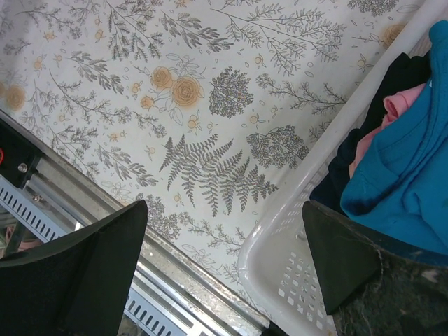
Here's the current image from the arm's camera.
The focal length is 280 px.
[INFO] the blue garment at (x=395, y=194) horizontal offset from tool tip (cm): right by 11
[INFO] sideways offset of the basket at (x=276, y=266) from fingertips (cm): right by 5
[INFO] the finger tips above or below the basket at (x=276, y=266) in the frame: above
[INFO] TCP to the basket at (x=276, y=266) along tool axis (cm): 2
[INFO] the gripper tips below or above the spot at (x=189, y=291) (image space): above
